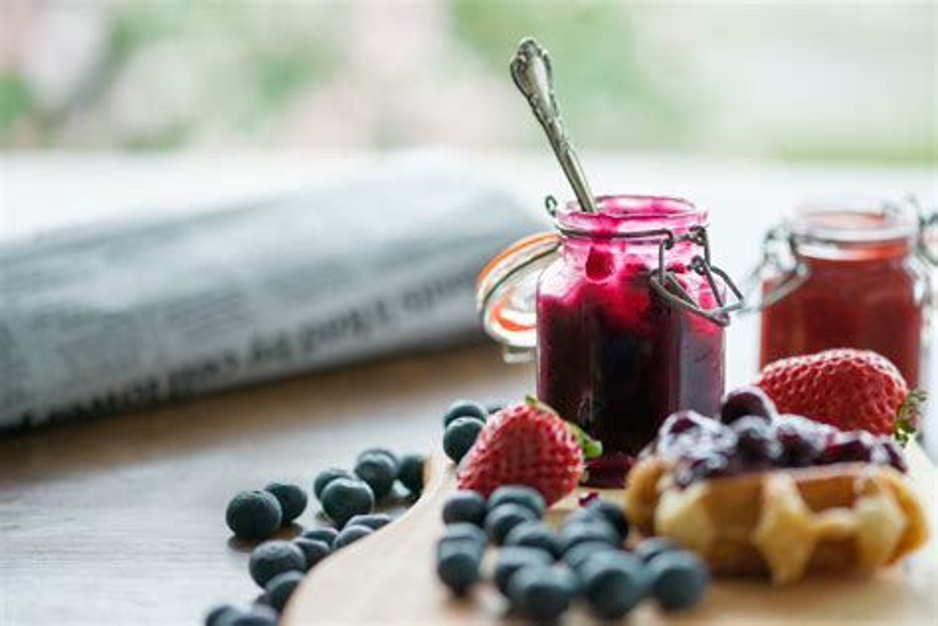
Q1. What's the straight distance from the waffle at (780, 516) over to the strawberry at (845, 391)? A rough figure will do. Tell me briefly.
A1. Looks like 12 cm.

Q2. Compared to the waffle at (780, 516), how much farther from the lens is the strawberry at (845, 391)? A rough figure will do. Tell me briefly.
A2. About 11 cm.

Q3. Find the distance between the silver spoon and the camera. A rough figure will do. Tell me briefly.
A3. The silver spoon sits about 75 cm away.

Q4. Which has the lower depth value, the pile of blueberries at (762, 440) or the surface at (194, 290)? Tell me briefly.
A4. The pile of blueberries at (762, 440).

